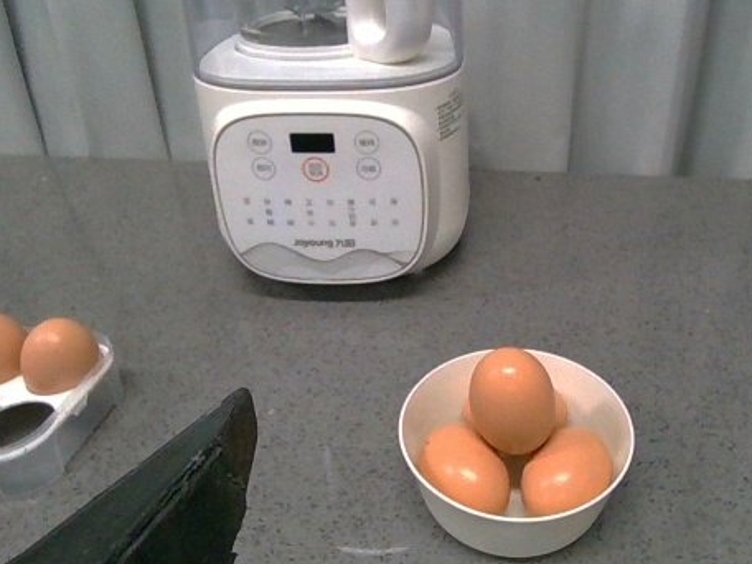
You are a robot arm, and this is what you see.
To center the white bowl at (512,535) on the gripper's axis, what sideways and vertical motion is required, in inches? 0.6 in right; 7.5 in down.
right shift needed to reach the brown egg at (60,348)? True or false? False.
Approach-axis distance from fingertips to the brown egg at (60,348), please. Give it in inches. 9.0 in.
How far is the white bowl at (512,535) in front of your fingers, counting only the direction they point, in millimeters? 121 mm.
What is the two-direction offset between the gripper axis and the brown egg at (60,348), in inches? 9.6 in left; 6.6 in down.
